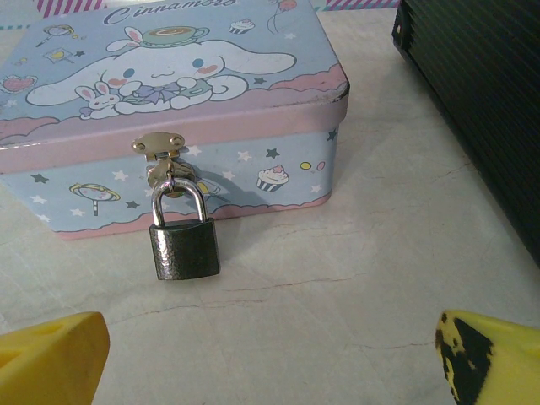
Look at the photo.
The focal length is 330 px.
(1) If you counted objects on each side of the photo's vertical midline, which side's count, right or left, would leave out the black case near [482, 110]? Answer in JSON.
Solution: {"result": "left"}
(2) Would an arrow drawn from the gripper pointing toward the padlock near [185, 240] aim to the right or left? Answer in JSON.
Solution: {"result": "left"}
